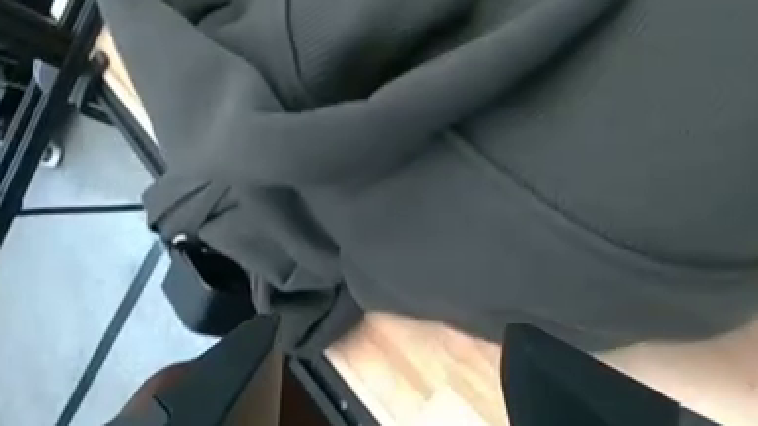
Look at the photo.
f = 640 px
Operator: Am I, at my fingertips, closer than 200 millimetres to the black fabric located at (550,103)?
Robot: yes
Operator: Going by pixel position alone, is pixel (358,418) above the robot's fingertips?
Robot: no
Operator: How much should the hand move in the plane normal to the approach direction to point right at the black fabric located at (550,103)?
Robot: 45 millimetres right / 30 millimetres up
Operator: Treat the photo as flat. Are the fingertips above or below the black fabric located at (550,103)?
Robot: below
